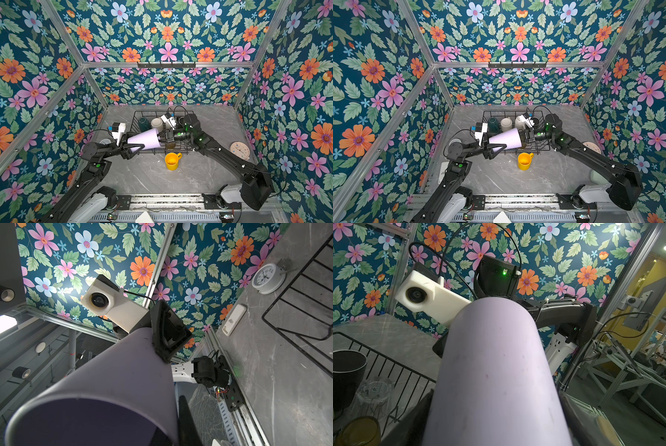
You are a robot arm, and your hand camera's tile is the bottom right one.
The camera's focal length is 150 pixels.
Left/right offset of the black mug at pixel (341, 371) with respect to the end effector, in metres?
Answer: 0.320 metres to the left
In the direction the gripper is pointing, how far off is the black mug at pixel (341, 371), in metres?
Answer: about 0.177 metres
